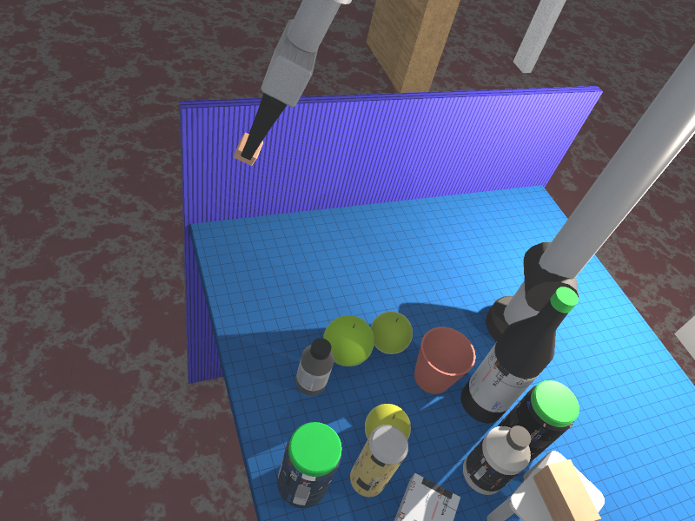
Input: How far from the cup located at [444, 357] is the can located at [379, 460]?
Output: ~294mm.
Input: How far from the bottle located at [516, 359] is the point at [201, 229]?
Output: ~622mm.
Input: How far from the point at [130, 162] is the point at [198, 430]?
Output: ~1055mm.
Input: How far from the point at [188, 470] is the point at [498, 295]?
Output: ~872mm.
